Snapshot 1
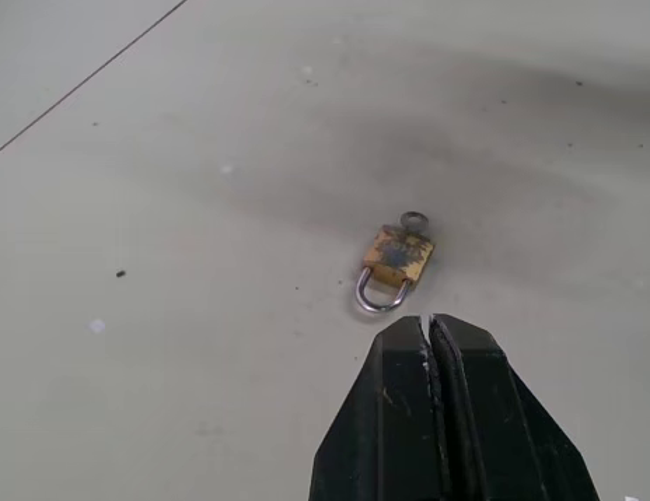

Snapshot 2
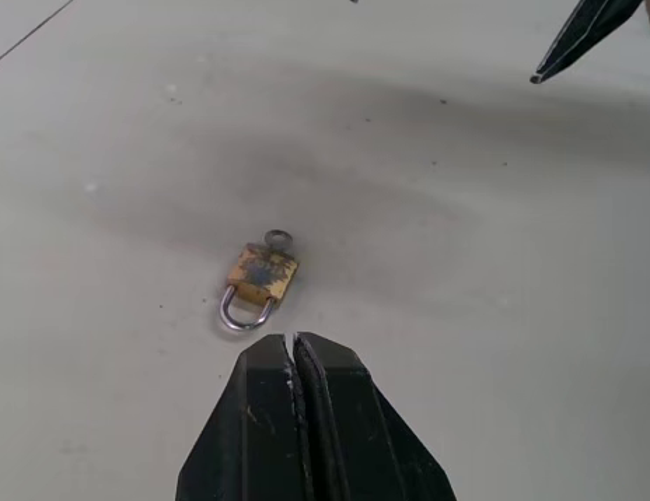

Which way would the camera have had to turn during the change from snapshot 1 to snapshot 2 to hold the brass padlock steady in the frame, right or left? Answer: left
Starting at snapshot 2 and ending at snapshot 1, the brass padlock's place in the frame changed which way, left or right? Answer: right
